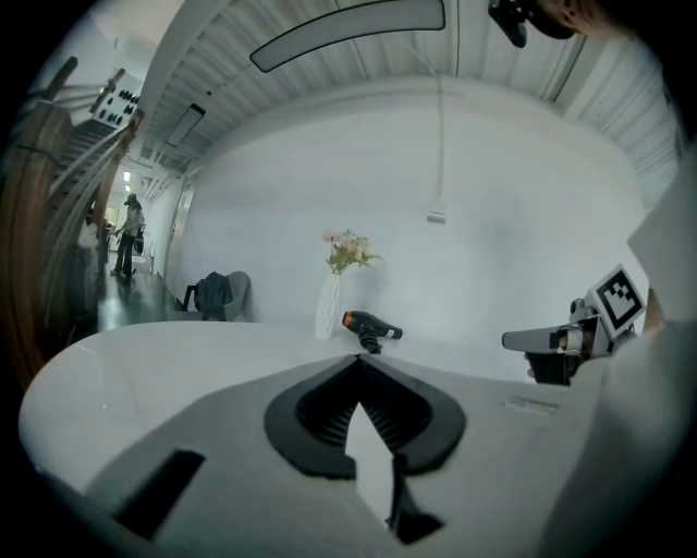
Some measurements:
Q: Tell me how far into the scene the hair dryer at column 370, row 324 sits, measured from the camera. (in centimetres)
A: 56.7
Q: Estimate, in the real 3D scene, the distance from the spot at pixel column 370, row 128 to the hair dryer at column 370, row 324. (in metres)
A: 1.142
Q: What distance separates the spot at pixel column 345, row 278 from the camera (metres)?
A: 0.844
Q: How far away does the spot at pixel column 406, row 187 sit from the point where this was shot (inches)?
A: 29.6
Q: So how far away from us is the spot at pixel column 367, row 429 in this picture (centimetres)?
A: 20.4
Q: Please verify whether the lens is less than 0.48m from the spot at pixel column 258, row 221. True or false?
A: False.
